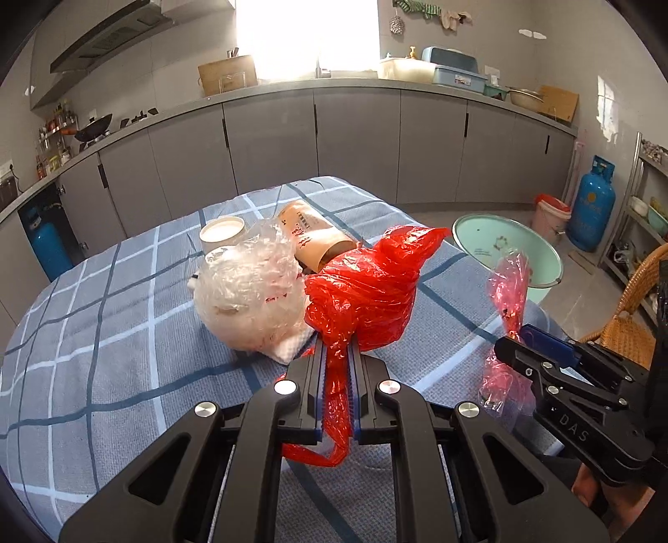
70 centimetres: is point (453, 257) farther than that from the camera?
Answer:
no
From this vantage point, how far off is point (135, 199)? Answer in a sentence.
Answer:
I'd say 108.0 centimetres.
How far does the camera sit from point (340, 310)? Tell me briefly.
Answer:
Maybe 11.0 centimetres.
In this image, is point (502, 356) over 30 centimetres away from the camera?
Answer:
no
